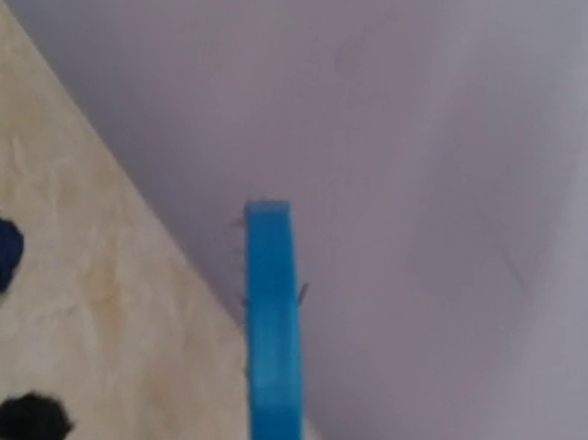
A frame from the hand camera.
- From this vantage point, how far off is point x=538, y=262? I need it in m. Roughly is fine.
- ~0.52 m.
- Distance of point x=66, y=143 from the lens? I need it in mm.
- ~419 mm.
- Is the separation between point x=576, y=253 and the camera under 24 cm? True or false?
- False.
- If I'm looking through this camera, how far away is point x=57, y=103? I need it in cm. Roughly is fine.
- ~43 cm.
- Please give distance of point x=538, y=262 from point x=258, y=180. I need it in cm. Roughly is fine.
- ~20 cm.
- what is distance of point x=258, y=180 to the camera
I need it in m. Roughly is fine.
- ~0.51 m.
